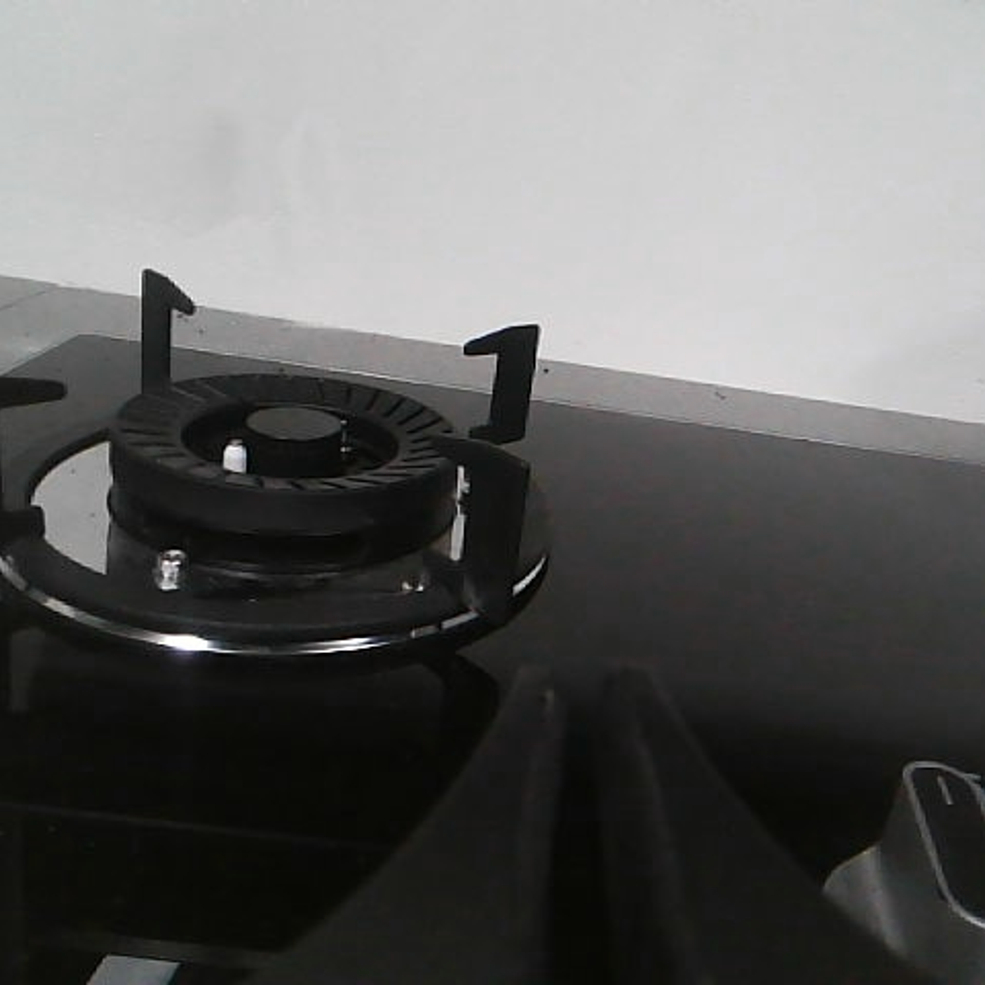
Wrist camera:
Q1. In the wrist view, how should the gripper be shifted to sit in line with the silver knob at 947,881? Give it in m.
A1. Approximately 0.062 meters to the right and 0.058 meters down.

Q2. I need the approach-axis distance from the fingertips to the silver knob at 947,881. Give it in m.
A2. Around 0.039 meters to go.

